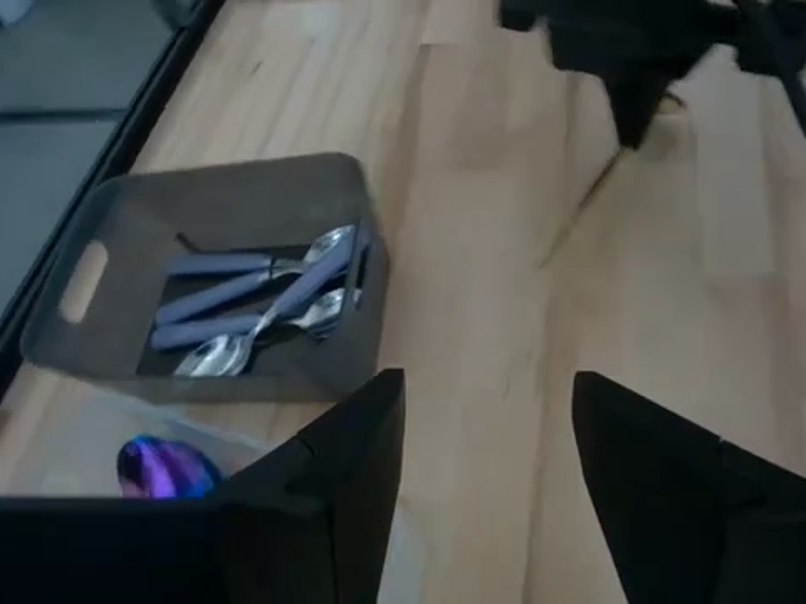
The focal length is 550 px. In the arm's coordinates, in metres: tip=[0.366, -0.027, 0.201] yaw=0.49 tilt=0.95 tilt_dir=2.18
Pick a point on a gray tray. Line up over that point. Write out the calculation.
Gray tray: pixel (93, 275)
Going straight down, the gripper lands at: (539, 567)
Gap right in the image ≈ -0.286 m
Gap up in the image ≈ 0.182 m
Image right, in the arm's axes = (cos(yaw), sin(yaw)) = (cos(0.49), sin(0.49)) = (0.882, 0.471)
Image up, in the arm's axes = (-sin(yaw), cos(yaw)) = (-0.471, 0.882)
Move = gap right × image right + gap up × image up = -0.286 × (0.882, 0.471) + 0.182 × (-0.471, 0.882) = (-0.338, 0.026) m
New position = tip + move = (0.366, -0.027) + (-0.338, 0.026) = (0.028, -0.001) m
Length of the move = √((-0.338)² + 0.026²) = 0.339 m
Lined up before the move (within 0.02 m)? 0.339 ≥ 0.02, so no
